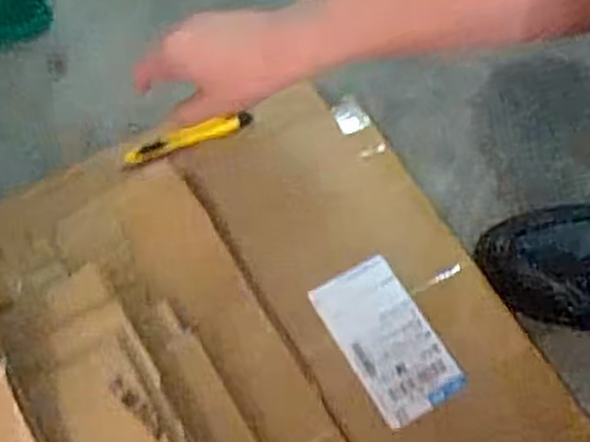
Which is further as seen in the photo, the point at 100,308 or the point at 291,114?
the point at 291,114

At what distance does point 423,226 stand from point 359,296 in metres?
0.129

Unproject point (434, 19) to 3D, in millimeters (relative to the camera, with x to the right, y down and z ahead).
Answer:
(94, -136, 512)

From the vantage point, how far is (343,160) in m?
0.729

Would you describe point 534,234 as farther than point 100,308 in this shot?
Yes

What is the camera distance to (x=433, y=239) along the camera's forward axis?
28.44 inches

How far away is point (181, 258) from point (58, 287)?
0.109 m

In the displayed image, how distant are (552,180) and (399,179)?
0.476 ft

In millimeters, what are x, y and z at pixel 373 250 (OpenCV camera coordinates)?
(74, 28, 720)

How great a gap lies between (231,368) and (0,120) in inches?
15.30

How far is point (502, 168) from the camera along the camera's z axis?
742 millimetres

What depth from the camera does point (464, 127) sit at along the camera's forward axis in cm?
75.1

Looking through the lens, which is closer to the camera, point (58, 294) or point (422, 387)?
point (58, 294)

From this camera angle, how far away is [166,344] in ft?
1.790

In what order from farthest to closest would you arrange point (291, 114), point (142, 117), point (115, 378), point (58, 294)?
1. point (142, 117)
2. point (291, 114)
3. point (58, 294)
4. point (115, 378)

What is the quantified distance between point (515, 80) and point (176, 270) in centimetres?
38.6

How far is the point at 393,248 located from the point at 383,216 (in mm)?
32

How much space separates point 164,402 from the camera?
496mm

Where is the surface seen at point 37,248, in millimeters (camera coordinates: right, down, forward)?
(-212, 23, 615)

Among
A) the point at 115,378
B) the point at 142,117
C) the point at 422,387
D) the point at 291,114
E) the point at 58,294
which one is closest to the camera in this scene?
the point at 115,378

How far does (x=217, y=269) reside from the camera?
2.048 feet

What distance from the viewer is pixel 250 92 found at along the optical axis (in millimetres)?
560

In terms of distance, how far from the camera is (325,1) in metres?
0.523
